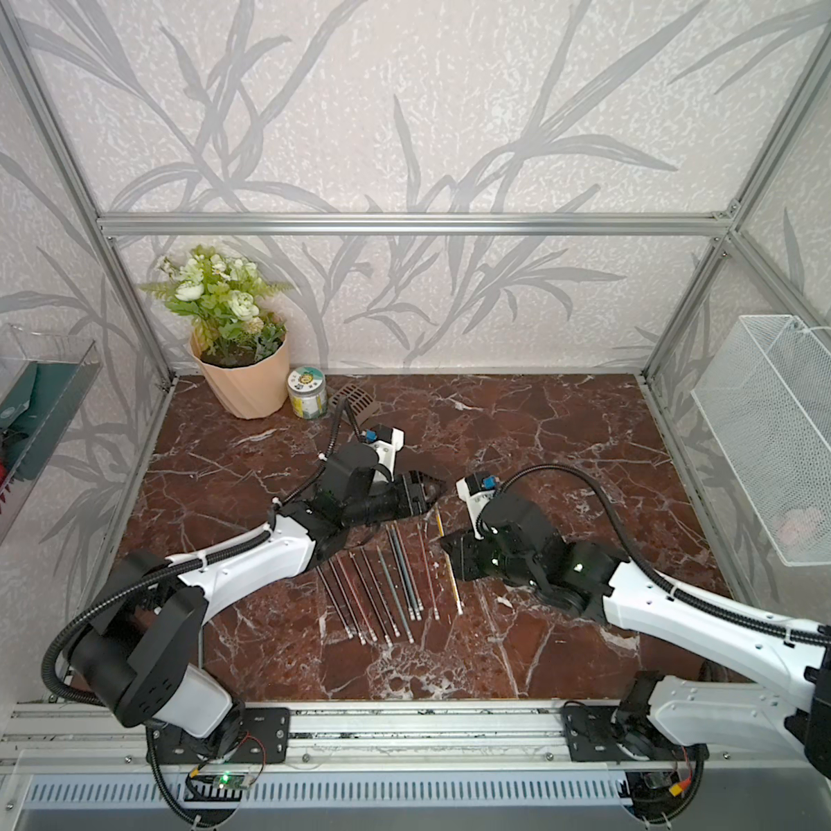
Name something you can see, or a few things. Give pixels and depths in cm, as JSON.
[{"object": "green capped pencil", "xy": [397, 536], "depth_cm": 95.3}, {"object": "red pencil", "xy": [423, 542], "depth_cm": 94.8}, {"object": "teal capped pencil", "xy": [387, 572], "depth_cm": 91.1}, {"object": "black capped pencil", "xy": [371, 598], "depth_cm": 88.0}, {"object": "navy capped pencil", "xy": [411, 614], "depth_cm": 86.2}, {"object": "pink object in basket", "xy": [793, 530], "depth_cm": 73.0}]
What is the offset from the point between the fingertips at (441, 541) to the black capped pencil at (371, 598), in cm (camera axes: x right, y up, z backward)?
-11.2, -11.8, -7.7
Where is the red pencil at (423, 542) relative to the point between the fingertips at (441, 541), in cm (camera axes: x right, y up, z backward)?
-1.8, -3.8, -14.5
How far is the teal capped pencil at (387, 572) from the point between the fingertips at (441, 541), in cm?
16.0
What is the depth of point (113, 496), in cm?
105.5
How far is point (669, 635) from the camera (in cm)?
51.4
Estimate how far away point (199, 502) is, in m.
1.009
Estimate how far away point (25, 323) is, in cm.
80.7
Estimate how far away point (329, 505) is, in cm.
67.6
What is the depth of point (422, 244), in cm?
102.5
